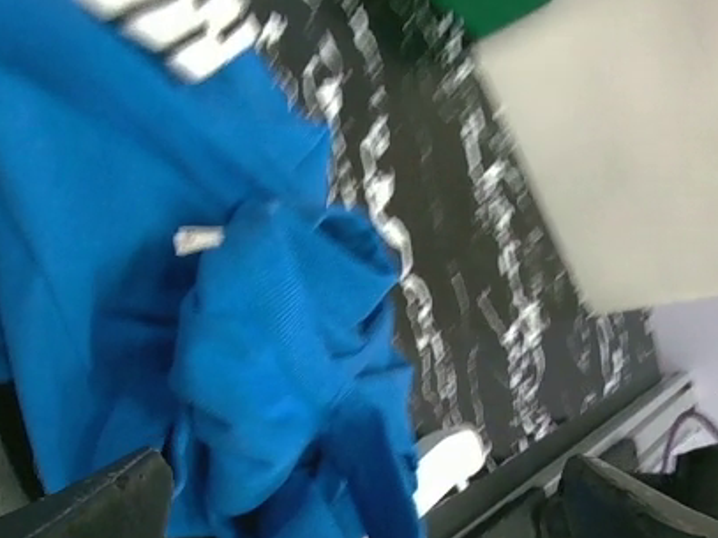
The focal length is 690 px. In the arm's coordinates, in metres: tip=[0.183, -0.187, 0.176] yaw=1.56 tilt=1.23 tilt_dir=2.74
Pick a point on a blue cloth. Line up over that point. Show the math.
Blue cloth: at (13, 163)
Spot straight below the gripper: (48, 476)
Error right in the image ≈ -0.039 m
Error up in the image ≈ 0.099 m
Image right, in the arm's axes = (cos(yaw), sin(yaw)) = (cos(1.56), sin(1.56)) = (0.011, 1.000)
Image up, in the arm's axes = (-sin(yaw), cos(yaw)) = (-1.000, 0.011)
Move = error right × image right + error up × image up = -0.039 × (0.011, 1.000) + 0.099 × (-1.000, 0.011) = (-0.099, -0.038) m
Target = tip + move = (0.183, -0.187) + (-0.099, -0.038) = (0.084, -0.225) m
Length of the move = √((-0.099)² + (-0.038)²) = 0.106 m
Lined up before the move (within 0.02 m)? 0.106 ≥ 0.02, so no
